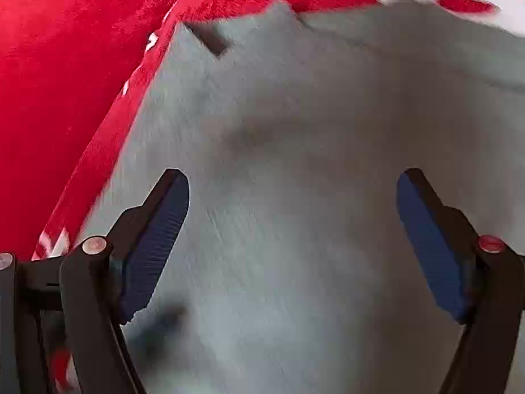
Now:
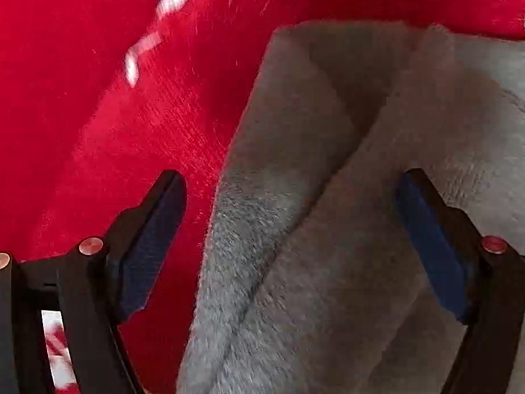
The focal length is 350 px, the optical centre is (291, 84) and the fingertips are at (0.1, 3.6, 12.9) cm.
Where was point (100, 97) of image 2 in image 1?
[104, 117]
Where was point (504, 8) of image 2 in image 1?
out of view
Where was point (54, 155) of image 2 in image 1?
[68, 163]
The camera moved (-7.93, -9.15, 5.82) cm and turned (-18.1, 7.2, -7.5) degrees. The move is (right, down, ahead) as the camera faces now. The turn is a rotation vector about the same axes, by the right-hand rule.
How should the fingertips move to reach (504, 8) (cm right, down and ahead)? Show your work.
Same point in image 1: out of view, so can't triangulate
Depth by eye ≈ 15.1 cm
Right of the camera ≈ 10.9 cm
Down from the camera ≈ -3.9 cm
From the fingertips = (right, down, depth) − fingertips = (10.9, -3.9, 15.1) − (0.1, 3.6, 12.9) = (10.8, -7.5, 2.2) cm
Between the fingers? no
